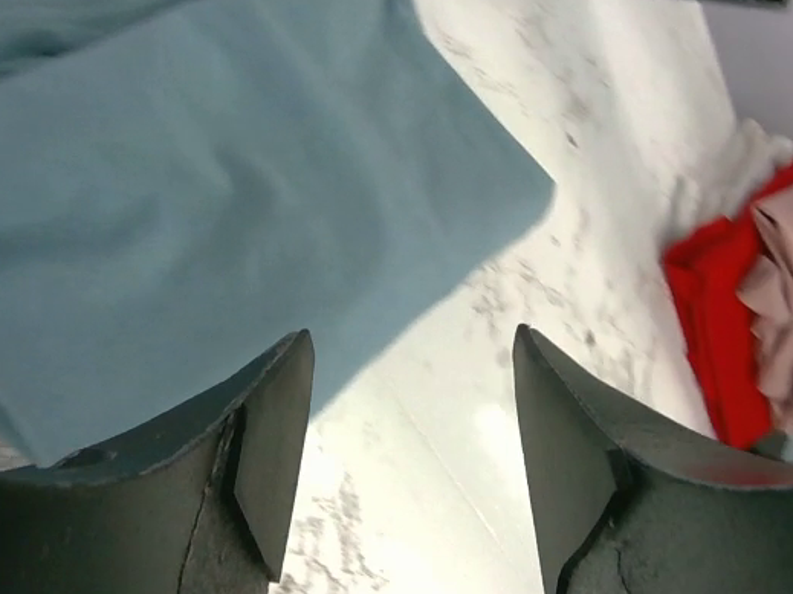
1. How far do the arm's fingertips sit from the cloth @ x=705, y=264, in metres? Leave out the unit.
0.421
